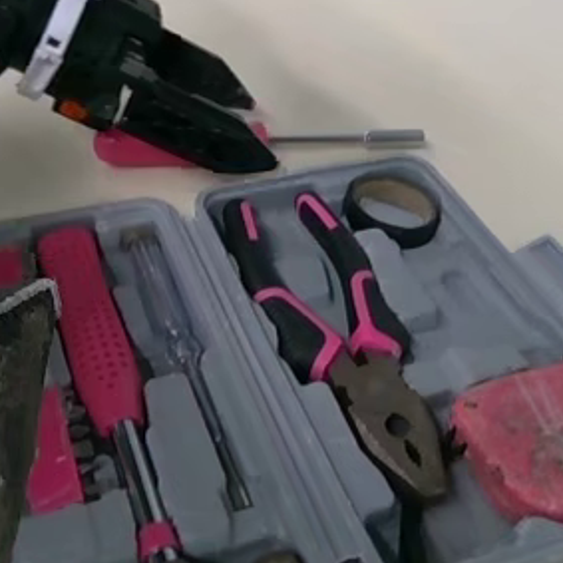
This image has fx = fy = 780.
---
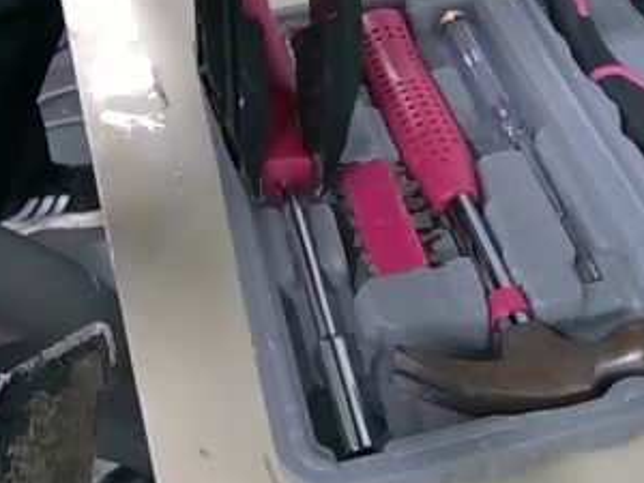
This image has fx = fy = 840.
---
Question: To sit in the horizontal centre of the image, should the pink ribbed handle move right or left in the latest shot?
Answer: left

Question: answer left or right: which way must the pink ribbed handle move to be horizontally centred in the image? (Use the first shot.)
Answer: right

